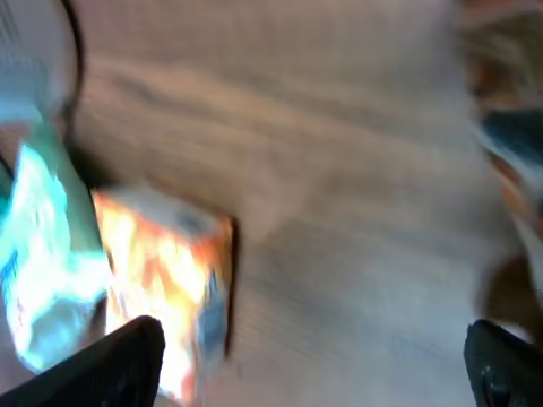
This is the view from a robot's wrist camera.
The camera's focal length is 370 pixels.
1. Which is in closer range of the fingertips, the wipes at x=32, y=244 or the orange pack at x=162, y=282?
orange pack
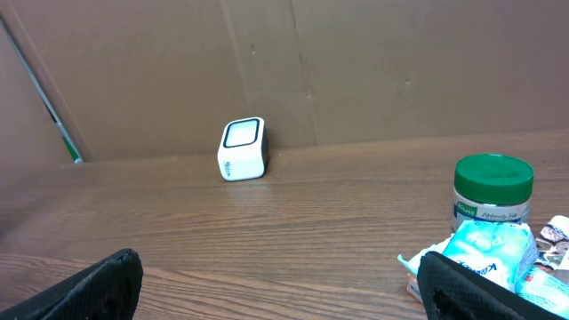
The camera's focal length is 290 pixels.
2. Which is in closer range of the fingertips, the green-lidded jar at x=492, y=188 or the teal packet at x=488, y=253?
teal packet
